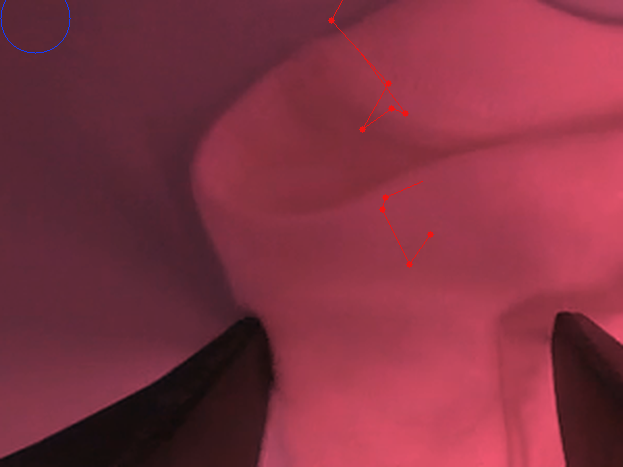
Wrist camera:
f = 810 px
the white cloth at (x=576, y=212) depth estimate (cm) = 15.1
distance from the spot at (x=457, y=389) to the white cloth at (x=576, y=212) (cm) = 4.2
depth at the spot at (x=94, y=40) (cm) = 12.4
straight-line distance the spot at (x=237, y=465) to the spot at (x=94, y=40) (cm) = 6.6
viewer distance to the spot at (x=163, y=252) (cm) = 13.9
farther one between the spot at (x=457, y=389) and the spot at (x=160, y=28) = spot at (x=457, y=389)
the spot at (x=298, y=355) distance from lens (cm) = 15.0
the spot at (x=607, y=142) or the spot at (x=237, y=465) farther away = spot at (x=607, y=142)
